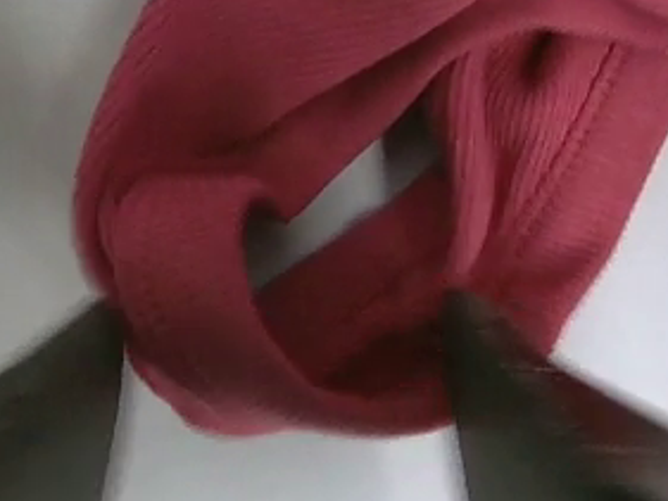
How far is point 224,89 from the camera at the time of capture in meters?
0.14

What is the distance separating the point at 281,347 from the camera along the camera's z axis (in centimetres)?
15.6

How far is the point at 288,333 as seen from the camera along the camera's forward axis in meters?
0.16

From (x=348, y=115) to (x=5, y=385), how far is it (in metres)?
0.07

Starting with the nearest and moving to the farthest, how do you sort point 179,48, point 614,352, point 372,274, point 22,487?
point 22,487
point 179,48
point 372,274
point 614,352

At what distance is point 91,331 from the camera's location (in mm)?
124

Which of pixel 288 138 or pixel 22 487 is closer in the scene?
pixel 22 487

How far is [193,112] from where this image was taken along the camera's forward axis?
0.460 ft

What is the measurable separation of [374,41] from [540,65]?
0.103ft

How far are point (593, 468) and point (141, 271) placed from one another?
0.244 feet

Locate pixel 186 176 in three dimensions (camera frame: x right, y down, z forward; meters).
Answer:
(-0.022, -0.011, 0.138)

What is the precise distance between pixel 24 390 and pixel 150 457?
0.259 ft

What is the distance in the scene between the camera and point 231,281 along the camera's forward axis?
135mm

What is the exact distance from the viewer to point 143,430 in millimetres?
175

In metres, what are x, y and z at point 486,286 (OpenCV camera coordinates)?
(0.025, 0.006, 0.158)

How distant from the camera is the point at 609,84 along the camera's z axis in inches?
6.08

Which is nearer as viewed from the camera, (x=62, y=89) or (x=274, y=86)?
(x=274, y=86)

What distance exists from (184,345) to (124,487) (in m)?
0.05

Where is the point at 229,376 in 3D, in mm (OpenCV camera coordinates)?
(-16, 19, 141)

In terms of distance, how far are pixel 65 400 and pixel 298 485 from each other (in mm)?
83

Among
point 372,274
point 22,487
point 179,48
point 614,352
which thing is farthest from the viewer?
point 614,352

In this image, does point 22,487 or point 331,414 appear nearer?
point 22,487

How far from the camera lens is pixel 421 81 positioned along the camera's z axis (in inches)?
5.80
